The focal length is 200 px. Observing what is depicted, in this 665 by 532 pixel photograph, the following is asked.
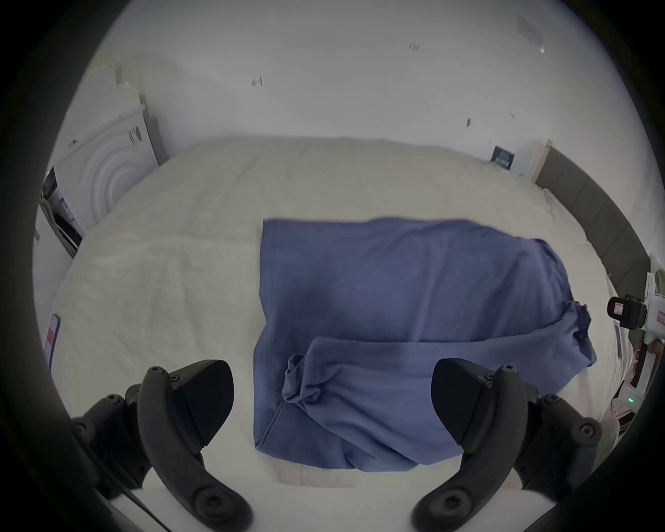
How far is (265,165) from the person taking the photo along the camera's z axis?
0.456 meters

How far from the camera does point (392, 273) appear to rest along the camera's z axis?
25.0 cm

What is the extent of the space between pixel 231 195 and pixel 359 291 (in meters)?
0.323

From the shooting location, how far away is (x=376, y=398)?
157mm

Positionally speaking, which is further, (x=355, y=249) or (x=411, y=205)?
(x=411, y=205)

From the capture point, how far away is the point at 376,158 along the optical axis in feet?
1.738

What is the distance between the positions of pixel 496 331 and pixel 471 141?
1.007 meters

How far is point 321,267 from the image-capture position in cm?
25.0

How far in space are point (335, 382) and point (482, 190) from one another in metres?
0.644

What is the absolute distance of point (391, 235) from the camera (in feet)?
0.964

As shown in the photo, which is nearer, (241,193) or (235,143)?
(241,193)

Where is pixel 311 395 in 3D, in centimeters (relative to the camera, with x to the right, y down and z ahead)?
(-2.0, 11.7, 15.3)

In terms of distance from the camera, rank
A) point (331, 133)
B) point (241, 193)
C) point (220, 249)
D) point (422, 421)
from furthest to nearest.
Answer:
1. point (331, 133)
2. point (241, 193)
3. point (220, 249)
4. point (422, 421)

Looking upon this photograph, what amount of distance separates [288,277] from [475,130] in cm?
111.0

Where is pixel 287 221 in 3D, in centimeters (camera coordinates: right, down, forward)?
(-7.2, -7.2, 30.2)

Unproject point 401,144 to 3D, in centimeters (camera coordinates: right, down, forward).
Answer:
(28.6, -50.8, 68.4)

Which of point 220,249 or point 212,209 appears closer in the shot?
point 220,249

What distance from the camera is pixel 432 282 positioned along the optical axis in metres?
0.244

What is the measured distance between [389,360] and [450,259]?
0.185 m

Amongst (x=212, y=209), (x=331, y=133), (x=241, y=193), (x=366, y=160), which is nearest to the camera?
(x=212, y=209)

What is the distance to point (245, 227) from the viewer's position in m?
0.292

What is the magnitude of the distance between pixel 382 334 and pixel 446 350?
0.079 m

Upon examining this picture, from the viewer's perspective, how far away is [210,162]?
495 millimetres
